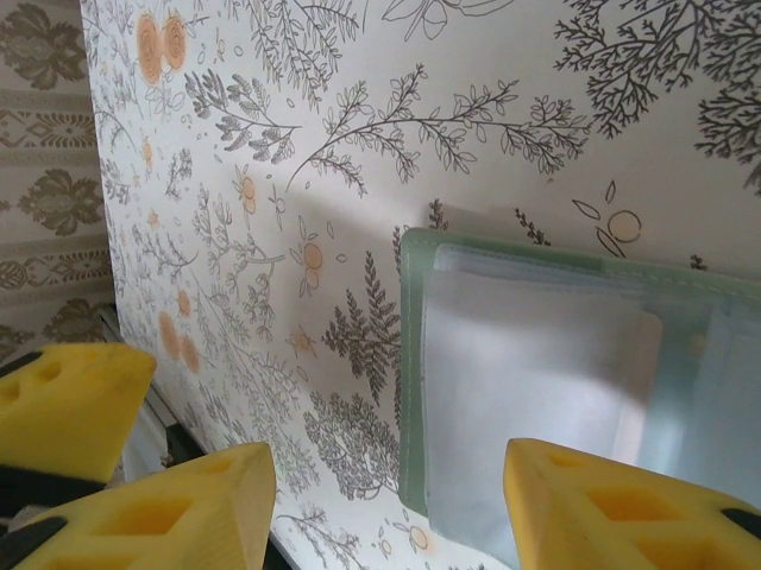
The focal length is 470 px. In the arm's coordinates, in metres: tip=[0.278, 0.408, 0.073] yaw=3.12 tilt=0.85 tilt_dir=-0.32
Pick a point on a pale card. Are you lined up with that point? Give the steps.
Pale card: at (535, 368)
Going straight down, the gripper lands at: (512, 393)
Error right in the picture ≈ 0.007 m
Error up in the picture ≈ 0.009 m
Picture right, in the arm's axes = (cos(yaw), sin(yaw)) = (cos(3.12), sin(3.12)) = (-1.000, 0.022)
Picture up, in the arm's axes = (-sin(yaw), cos(yaw)) = (-0.022, -1.000)
Move = error right × picture right + error up × picture up = 0.007 × (-1.000, 0.022) + 0.009 × (-0.022, -1.000) = (-0.007, -0.009) m
New position = tip + move = (0.278, 0.408) + (-0.007, -0.009) = (0.271, 0.399) m
Distance to move = √((-0.007)² + (-0.009)²) = 0.011 m
Lined up (within 0.02 m)? 0.011 < 0.02, so yes
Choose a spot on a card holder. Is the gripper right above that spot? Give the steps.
Card holder: at (412, 356)
Going straight down, the gripper lands at: (512, 393)
Error right in the picture ≈ -0.039 m
Error up in the picture ≈ -0.001 m
Picture right, in the arm's axes = (cos(yaw), sin(yaw)) = (cos(3.12), sin(3.12)) = (-1.000, 0.022)
Picture up, in the arm's axes = (-sin(yaw), cos(yaw)) = (-0.022, -1.000)
Move = error right × picture right + error up × picture up = -0.039 × (-1.000, 0.022) + (-0.001) × (-0.022, -1.000) = (0.039, 0.000) m
New position = tip + move = (0.278, 0.408) + (0.039, 0.000) = (0.317, 0.408) m
Distance to move = √(0.039² + 0.000²) = 0.039 m
Lined up (within 0.02 m)? 0.039 ≥ 0.02, so no
